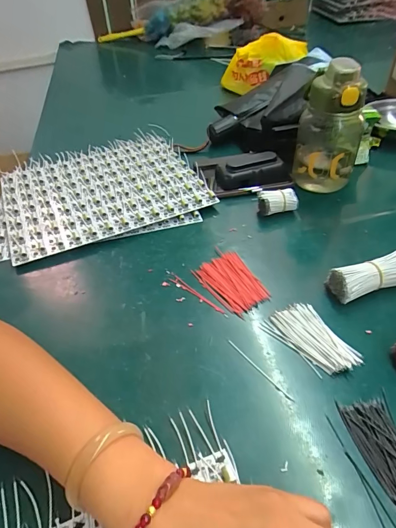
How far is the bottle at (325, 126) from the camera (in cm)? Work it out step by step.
Edges: (345, 57), (318, 193)
True size ≈ 19.4 cm
Apparent size = √((345 - 318)² + (193 - 57)²) = 139 px
Focal length ≈ 350 px
Distance from the camera = focal length · true size / apparent size = 350 · 19.4 / 139 = 48.8 cm
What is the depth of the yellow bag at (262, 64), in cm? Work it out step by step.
Edges: (225, 89), (303, 41)
True size ≈ 20.1 cm
Apparent size = √((303 - 225)² + (89 - 41)²) = 92 px
Distance from the camera = focal length · true size / apparent size = 350 · 20.1 / 92 = 76.5 cm
